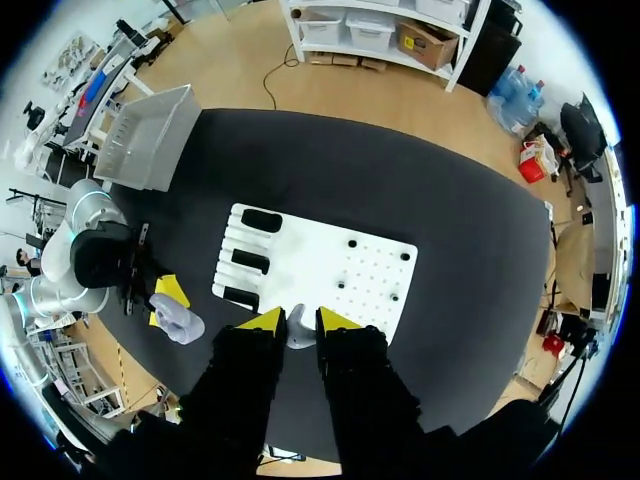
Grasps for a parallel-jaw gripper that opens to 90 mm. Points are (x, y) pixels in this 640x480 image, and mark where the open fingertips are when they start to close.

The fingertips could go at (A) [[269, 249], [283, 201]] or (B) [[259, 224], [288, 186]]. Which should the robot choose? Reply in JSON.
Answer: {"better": "A", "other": "finger_hits_object"}

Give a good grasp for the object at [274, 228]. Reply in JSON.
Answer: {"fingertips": [[261, 238], [270, 207]]}

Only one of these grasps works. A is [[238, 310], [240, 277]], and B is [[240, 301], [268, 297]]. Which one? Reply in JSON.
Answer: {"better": "A", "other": "finger_hits_object"}

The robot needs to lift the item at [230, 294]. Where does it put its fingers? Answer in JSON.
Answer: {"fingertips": [[244, 308], [248, 283]]}

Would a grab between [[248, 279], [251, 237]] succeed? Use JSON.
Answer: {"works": true}

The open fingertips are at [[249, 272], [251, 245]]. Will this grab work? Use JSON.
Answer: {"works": true}

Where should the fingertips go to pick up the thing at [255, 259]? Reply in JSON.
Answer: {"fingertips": [[252, 274], [259, 247]]}

